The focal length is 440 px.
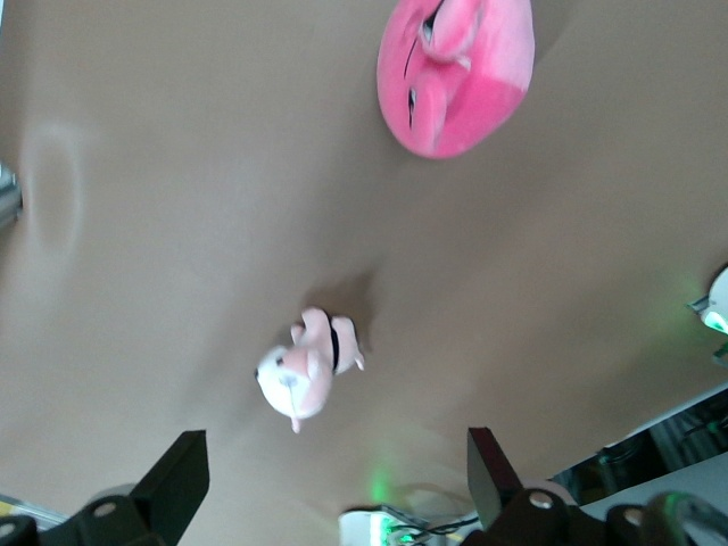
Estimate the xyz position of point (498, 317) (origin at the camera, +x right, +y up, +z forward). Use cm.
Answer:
(21.7, -7.1, 72.4)

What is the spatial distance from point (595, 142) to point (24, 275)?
3.026ft

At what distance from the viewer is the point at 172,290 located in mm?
751

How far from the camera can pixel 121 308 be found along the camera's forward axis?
79.0 cm

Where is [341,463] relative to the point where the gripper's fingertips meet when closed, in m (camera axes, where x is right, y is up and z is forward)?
(-0.048, -0.387, 0.875)

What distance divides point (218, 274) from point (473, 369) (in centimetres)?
47.7

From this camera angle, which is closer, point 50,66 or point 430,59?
point 430,59

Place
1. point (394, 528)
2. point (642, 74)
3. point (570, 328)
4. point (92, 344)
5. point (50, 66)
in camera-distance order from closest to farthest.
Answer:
point (642, 74) < point (50, 66) < point (570, 328) < point (92, 344) < point (394, 528)

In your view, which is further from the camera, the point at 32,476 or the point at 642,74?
the point at 32,476

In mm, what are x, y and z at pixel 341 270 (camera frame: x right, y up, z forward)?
(-39, 7, 693)

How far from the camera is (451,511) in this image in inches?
44.63

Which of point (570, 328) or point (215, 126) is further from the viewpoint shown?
point (570, 328)

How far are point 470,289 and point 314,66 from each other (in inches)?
15.49

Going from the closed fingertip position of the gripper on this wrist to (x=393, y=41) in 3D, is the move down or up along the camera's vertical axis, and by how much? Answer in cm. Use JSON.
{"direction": "up", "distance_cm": 27.8}

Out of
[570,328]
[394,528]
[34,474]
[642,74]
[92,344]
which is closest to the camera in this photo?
[642,74]

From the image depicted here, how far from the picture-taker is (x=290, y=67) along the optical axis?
0.52 m

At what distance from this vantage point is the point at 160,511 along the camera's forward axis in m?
0.12

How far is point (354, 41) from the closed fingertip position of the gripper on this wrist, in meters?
0.46

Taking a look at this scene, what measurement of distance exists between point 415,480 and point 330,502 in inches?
10.40

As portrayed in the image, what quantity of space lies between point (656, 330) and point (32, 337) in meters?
1.14

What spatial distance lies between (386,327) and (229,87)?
0.44 metres

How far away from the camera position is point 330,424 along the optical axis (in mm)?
947

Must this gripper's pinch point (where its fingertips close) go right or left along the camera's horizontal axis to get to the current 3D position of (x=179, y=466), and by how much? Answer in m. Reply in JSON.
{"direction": "left", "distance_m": 0.043}

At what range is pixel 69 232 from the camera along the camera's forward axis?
695 millimetres

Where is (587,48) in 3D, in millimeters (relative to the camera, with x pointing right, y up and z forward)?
(242, 248, 478)

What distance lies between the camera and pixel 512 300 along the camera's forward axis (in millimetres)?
700

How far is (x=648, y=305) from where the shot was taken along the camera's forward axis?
682 mm
